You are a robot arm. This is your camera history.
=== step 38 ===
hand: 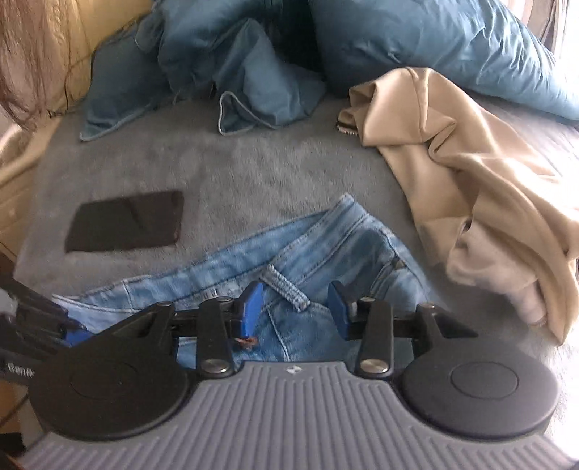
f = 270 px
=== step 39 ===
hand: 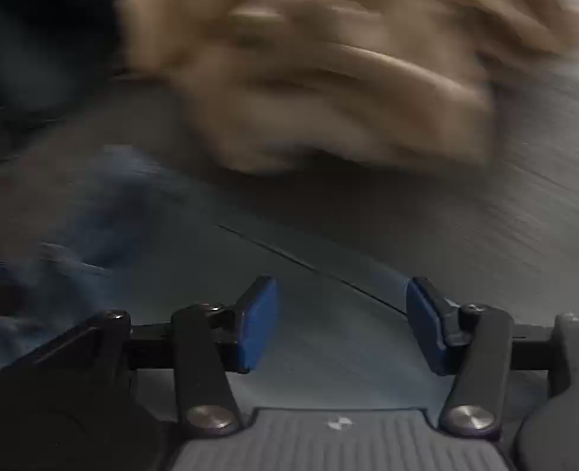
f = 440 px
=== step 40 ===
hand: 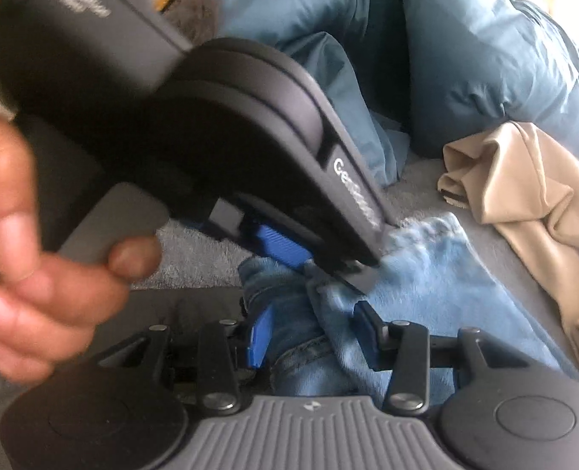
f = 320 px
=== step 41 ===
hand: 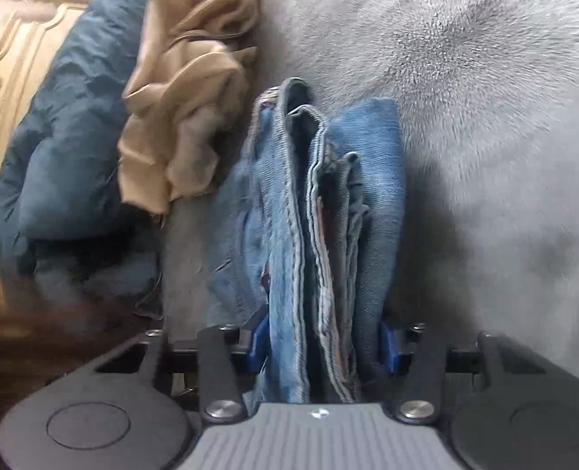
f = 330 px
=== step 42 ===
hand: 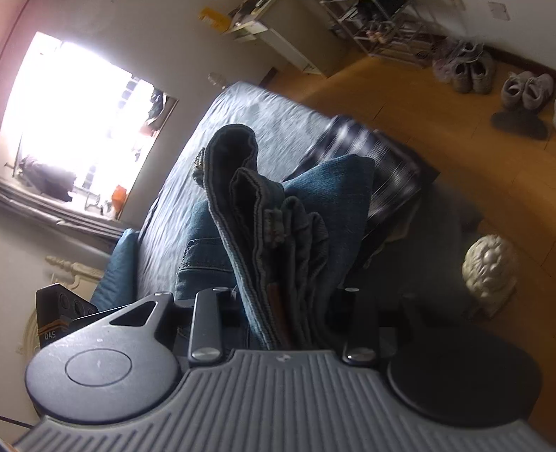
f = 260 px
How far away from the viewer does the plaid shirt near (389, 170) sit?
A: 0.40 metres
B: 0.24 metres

A: 0.40 metres

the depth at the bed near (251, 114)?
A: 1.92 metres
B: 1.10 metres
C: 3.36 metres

B: 1.10 metres

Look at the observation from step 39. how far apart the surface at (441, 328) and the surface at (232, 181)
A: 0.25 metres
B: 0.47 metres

A: 0.25 metres

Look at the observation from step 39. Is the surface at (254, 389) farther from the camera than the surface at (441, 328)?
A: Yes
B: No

A: Yes

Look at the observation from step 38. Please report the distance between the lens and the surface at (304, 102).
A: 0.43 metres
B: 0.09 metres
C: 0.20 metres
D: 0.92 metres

A: 0.43 metres

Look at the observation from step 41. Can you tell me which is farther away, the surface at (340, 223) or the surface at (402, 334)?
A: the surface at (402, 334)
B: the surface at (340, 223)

B: the surface at (340, 223)

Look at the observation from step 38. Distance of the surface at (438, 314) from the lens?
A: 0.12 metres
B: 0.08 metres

B: 0.08 metres

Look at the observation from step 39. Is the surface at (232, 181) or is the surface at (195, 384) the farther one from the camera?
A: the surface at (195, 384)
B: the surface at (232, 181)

B: the surface at (232, 181)

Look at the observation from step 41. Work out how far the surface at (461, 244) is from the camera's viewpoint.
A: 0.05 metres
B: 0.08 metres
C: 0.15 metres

C: 0.15 metres

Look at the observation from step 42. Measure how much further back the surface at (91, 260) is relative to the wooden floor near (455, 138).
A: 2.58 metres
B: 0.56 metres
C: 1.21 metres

C: 1.21 metres

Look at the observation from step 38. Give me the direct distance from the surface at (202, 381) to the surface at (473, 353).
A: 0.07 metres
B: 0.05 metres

A: 0.07 metres

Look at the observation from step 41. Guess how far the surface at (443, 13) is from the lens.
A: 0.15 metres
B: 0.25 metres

A: 0.15 metres

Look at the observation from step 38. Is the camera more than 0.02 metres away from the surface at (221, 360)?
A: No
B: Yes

B: Yes

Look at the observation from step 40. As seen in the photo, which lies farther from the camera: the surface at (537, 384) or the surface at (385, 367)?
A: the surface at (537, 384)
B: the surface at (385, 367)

B: the surface at (385, 367)

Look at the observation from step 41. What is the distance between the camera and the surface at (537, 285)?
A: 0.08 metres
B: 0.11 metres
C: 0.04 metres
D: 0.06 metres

B: 0.11 metres

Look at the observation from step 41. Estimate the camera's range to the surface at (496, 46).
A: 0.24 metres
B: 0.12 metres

B: 0.12 metres

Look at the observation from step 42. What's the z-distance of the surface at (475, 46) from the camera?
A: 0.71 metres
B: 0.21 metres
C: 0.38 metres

A: 0.71 metres

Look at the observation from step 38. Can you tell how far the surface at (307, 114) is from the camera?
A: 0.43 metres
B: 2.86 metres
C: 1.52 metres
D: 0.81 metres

A: 0.43 metres

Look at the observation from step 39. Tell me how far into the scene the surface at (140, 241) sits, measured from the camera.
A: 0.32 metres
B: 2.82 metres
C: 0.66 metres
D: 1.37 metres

A: 0.32 metres

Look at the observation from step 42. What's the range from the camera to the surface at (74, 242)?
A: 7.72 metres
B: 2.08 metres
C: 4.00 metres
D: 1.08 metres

B: 2.08 metres

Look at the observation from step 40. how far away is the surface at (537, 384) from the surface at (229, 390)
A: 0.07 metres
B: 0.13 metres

A: 0.07 metres

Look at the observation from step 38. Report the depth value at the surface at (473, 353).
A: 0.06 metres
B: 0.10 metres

A: 0.06 metres

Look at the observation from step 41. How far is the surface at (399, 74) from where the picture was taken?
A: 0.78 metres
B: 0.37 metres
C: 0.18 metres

C: 0.18 metres

